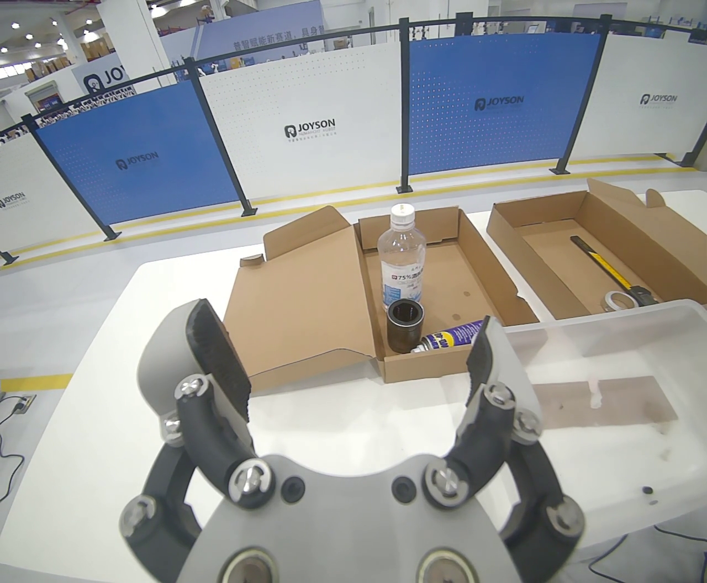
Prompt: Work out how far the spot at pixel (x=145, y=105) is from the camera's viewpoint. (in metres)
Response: It's about 1.85m away.

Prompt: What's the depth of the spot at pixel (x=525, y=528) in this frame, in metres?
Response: 0.06m, roughly.

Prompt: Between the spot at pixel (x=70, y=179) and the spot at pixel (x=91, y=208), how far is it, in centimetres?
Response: That's roughly 30cm.

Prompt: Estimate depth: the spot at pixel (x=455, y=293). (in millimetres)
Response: Estimated at 460mm.

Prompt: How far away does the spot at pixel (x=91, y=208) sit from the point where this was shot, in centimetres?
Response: It's roughly 240cm from the lens.

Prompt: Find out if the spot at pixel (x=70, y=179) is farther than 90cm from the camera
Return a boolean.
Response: true

